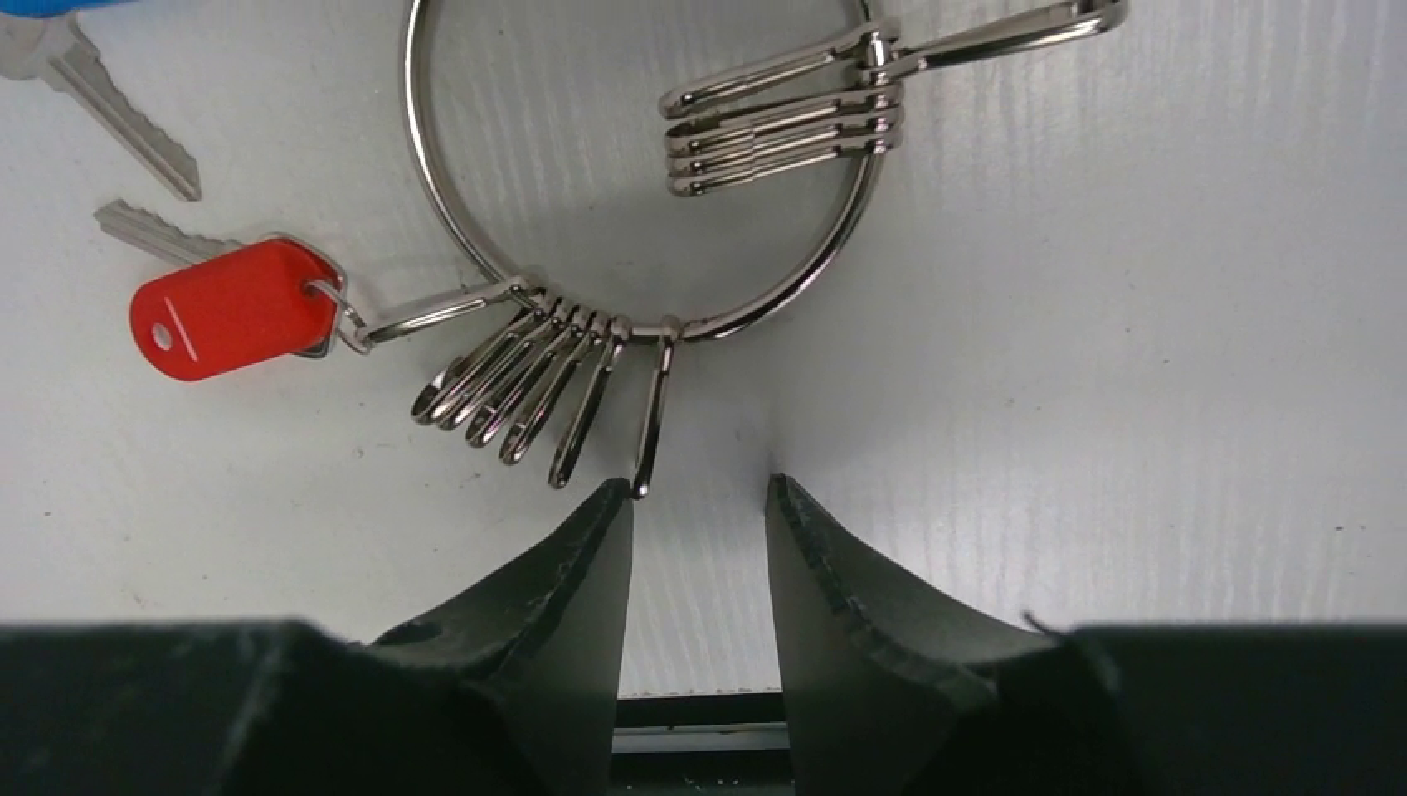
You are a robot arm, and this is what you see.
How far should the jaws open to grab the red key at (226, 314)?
2.2cm
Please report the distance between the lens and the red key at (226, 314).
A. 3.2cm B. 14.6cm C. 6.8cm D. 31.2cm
B
